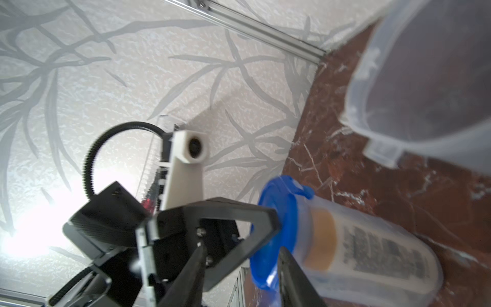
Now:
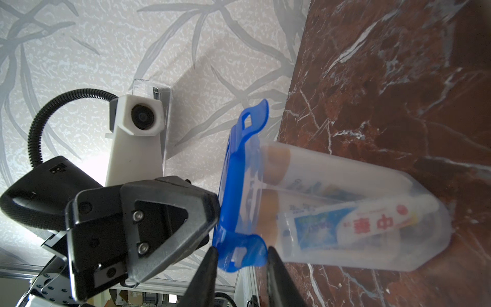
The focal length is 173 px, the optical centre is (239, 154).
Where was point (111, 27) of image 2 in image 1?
[142, 66]
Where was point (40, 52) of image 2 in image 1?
[72, 77]
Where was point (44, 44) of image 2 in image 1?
[77, 72]
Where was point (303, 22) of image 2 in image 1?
[308, 86]
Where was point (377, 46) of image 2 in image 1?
hidden
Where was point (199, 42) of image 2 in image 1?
[218, 89]
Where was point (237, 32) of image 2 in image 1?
[252, 86]
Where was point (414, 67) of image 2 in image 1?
[402, 159]
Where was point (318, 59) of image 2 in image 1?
[322, 124]
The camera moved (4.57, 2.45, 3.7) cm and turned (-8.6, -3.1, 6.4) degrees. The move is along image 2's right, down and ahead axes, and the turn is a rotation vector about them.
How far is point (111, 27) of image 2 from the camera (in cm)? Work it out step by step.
In image 1: (142, 66)
Lens distortion: small, but non-square pixels can throw off triangulation
Estimated depth ~ 45.4 cm
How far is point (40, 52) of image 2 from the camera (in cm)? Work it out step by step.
In image 1: (72, 77)
Lens distortion: small, but non-square pixels can throw off triangulation
Estimated depth ~ 46.2 cm
